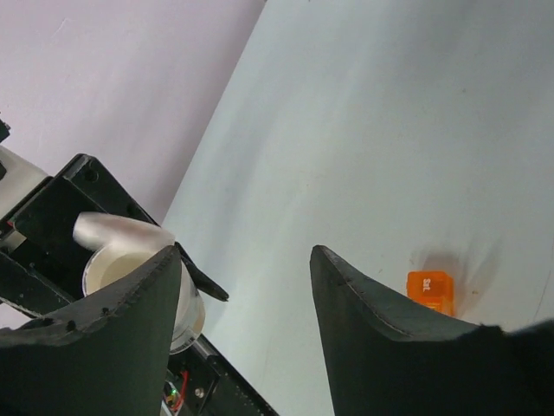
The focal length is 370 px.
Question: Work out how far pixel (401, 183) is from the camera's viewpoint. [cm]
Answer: 47 centimeters

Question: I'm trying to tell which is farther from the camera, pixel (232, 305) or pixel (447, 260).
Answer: pixel (232, 305)

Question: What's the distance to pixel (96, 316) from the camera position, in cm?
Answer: 7 centimeters

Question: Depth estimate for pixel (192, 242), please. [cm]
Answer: 72 centimeters

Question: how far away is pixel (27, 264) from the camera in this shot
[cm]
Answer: 20 centimeters

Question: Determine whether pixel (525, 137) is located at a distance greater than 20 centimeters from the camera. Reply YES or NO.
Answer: YES

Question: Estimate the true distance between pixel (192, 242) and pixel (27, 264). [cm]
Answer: 52 centimeters

